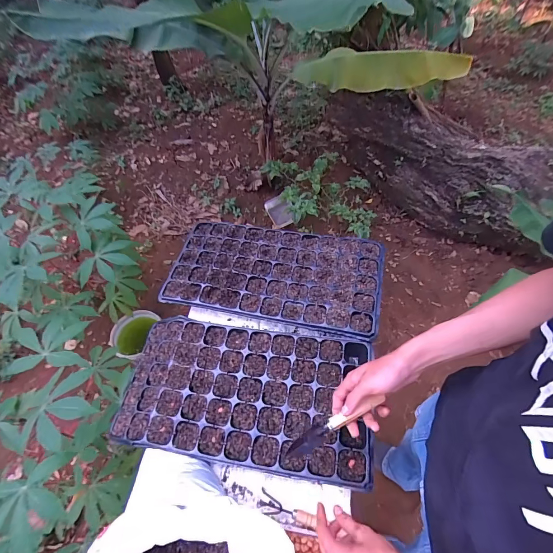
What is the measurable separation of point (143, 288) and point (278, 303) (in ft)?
2.45

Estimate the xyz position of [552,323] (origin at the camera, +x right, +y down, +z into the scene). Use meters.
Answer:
(0.249, 0.042, 0.295)

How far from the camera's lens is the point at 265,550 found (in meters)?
0.45

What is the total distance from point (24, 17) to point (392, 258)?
6.074 ft

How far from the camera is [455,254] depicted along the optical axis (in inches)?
77.39

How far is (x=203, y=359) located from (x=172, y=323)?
0.12 meters

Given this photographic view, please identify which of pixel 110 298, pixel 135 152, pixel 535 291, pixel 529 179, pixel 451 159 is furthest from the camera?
pixel 135 152

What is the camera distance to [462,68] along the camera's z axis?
1.17 m

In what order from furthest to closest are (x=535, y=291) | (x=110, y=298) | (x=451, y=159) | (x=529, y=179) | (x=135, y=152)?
1. (x=135, y=152)
2. (x=451, y=159)
3. (x=529, y=179)
4. (x=110, y=298)
5. (x=535, y=291)

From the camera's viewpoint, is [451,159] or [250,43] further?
[451,159]

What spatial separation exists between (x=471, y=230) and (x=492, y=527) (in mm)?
1874

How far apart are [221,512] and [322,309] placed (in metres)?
0.42

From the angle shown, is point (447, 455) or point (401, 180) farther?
point (401, 180)

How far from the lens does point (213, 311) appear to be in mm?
811

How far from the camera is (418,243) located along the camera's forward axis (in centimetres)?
204.6

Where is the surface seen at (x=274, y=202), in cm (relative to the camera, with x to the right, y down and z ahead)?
(-1.2, -43.2, 191.3)

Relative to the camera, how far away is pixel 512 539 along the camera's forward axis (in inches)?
12.13

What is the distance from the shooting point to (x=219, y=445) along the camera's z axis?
2.025 ft

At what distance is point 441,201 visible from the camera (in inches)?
74.84

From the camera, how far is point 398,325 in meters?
1.68

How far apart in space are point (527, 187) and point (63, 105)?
2.75 metres

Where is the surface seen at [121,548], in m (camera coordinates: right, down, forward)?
(-0.214, 0.376, 0.453)

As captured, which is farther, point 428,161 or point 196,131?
point 196,131
